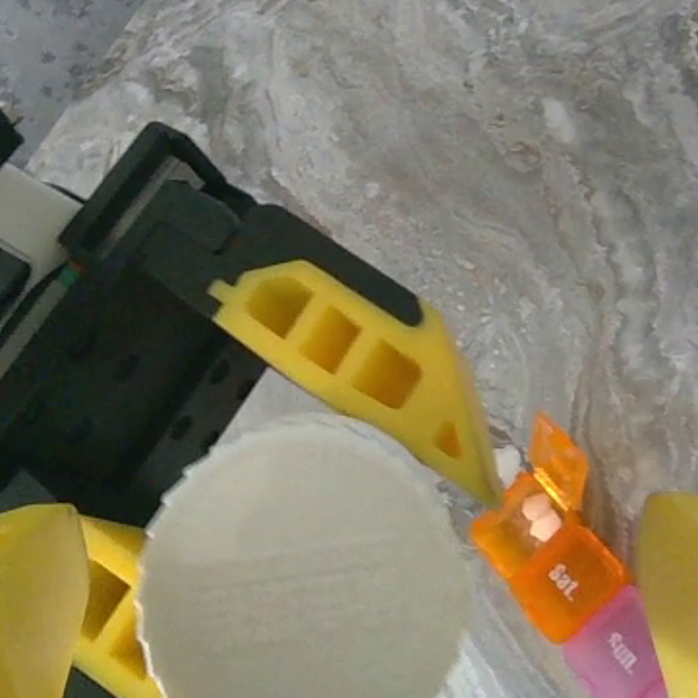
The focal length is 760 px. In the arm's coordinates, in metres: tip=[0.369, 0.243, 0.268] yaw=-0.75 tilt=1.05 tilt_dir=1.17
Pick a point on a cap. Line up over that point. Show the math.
Cap: at (306, 567)
Spot straight below the gripper: (361, 534)
Error right in the picture ≈ -0.005 m
Error up in the picture ≈ -0.003 m
Picture right, in the arm's axes = (cos(yaw), sin(yaw)) = (cos(-0.75), sin(-0.75)) = (0.732, -0.682)
Picture up, in the arm's axes = (-sin(yaw), cos(yaw)) = (0.682, 0.732)
Move = error right · picture right + error up · picture up = -0.005 · (0.732, -0.682) + (-0.003) · (0.682, 0.732) = (-0.006, 0.001) m
Goal = tip + move = (0.369, 0.243) + (-0.006, 0.001) = (0.363, 0.244) m
Distance to move = √((-0.006)² + 0.001²) = 0.006 m
Already lined up (within 0.02 m)? 0.006 < 0.02, so yes
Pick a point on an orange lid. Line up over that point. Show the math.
Orange lid: at (563, 461)
Spot straight below the gripper: (361, 534)
Error right in the picture ≈ -0.031 m (measured parallel to the ground, though from here the point appears right of the landing spot)
Error up in the picture ≈ 0.055 m
Picture right, in the arm's axes = (cos(yaw), sin(yaw)) = (cos(-0.75), sin(-0.75)) = (0.732, -0.682)
Picture up, in the arm's axes = (-sin(yaw), cos(yaw)) = (0.682, 0.732)
Move = error right · picture right + error up · picture up = -0.031 · (0.732, -0.682) + 0.055 · (0.682, 0.732) = (0.015, 0.061) m
Goal = tip + move = (0.369, 0.243) + (0.015, 0.061) = (0.384, 0.304) m
Distance to move = √(0.015² + 0.061²) = 0.063 m
Already lined up (within 0.02 m)? 0.063 ≥ 0.02, so no
